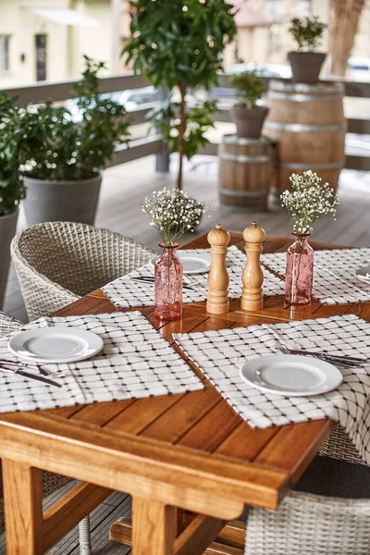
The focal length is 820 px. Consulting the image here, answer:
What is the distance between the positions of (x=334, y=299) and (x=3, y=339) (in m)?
0.93

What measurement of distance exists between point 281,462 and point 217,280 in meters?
0.79

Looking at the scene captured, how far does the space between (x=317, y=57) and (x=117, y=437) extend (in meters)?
4.97

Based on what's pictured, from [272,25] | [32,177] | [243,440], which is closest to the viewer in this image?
[243,440]

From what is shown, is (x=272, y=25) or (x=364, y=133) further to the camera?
(x=272, y=25)

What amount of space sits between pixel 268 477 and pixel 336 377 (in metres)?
0.41

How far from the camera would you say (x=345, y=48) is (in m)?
8.51

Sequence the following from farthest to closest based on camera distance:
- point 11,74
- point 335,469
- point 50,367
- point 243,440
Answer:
point 11,74
point 335,469
point 50,367
point 243,440

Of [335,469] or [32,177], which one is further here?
[32,177]

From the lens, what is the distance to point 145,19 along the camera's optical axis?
5387 mm

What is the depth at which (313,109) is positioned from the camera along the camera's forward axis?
607 cm

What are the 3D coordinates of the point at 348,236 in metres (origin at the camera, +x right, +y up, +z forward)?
(1.12, 0.28, 5.61)

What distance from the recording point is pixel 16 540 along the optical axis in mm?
1730

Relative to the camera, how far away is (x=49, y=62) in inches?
325

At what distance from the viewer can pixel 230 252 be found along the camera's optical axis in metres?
2.76

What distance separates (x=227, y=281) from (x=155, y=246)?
10.0 feet

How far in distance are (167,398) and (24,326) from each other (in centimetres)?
55

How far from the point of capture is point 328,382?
1734 mm

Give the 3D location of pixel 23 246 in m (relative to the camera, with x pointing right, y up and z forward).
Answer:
(-0.54, 0.10, 2.76)

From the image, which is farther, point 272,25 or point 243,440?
point 272,25

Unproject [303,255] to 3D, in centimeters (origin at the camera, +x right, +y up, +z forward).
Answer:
(33, 6, 226)

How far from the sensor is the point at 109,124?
4.75 m

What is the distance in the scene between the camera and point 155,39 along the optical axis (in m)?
5.32
